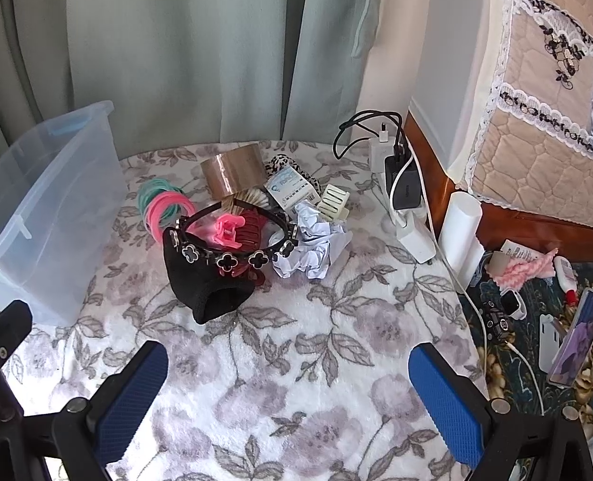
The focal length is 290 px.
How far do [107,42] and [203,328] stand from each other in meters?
0.44

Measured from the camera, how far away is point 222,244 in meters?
0.27

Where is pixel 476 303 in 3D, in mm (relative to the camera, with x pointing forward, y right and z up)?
(391, 288, -95)

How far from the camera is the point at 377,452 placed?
20.4 cm

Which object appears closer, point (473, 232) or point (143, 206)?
point (473, 232)

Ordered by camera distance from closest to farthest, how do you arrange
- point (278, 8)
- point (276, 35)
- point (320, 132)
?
point (278, 8), point (276, 35), point (320, 132)

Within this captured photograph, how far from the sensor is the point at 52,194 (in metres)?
0.22

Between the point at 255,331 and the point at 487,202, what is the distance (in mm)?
352

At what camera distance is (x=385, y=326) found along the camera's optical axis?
290 mm

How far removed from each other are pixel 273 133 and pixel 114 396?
1.598 feet

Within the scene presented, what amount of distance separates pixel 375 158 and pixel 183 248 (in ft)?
1.00

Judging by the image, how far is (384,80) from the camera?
43.6 cm

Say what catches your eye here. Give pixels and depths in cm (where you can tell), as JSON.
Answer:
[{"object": "clear plastic bin", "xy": [30, 218]}, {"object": "floral cloth", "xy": [281, 398], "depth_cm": 23.8}, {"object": "phone", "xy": [579, 341]}]

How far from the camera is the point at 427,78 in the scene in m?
0.35

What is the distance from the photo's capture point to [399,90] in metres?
0.44

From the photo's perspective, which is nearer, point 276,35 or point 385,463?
point 385,463

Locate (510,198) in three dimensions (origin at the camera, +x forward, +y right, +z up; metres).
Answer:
(0.332, 0.305, 0.065)

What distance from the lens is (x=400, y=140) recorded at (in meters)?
0.34
